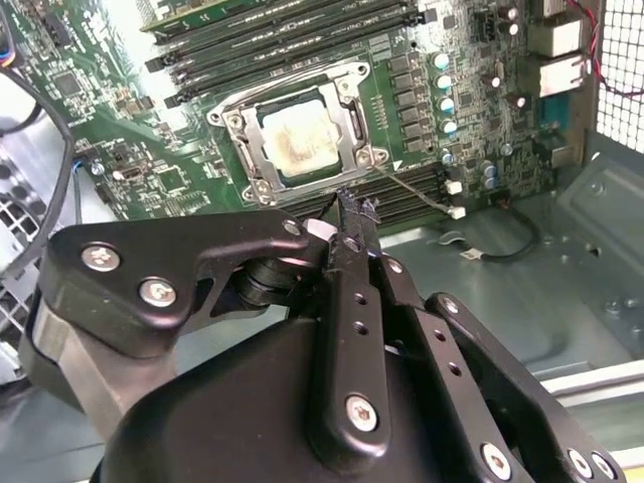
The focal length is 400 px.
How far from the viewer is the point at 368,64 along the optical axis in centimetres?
23.4

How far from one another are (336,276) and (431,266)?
18.2cm

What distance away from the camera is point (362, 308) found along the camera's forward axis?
9.0cm

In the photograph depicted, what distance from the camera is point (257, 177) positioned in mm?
265

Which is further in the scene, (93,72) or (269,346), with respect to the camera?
(93,72)

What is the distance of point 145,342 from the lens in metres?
0.066

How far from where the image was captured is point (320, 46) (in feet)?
0.741

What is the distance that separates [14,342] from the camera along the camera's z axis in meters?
0.247

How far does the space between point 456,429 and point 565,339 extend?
6.16 inches

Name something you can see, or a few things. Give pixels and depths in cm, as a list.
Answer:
- cpu cover (353,119): 24.6 cm

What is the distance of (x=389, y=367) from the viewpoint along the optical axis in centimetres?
8.6

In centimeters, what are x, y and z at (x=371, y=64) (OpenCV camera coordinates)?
(3.0, -10.3, 23.4)

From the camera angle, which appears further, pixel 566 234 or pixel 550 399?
pixel 566 234

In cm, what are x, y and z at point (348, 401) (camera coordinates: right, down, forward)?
(0.5, 2.6, 6.3)

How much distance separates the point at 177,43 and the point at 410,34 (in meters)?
0.131

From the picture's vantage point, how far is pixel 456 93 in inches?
9.62

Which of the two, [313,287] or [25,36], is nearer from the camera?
[313,287]

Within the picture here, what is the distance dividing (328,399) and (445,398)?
0.080ft
